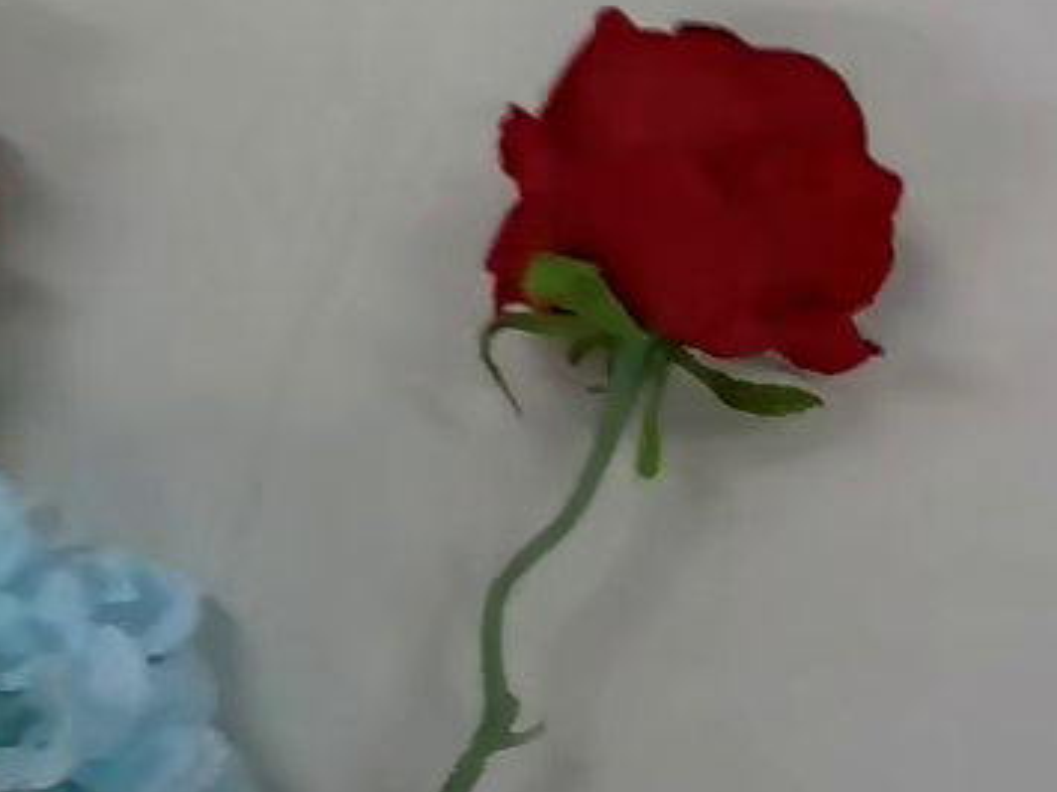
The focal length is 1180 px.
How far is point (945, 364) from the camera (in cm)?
25.7
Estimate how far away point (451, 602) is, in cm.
26.7
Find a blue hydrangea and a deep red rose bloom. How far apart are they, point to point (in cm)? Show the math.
Blue hydrangea: pixel (87, 692), depth ~ 23.2 cm
Deep red rose bloom: pixel (707, 189), depth ~ 20.8 cm
Gap in the image plane ~ 15.7 cm
Depth gap = 23.2 - 20.8 = 2.4 cm
Straight-line distance = sqrt(gap in the image plane**2 + depth gap**2) = sqrt(15.7**2 + 2.4**2) = 15.9 cm
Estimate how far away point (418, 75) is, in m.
0.30
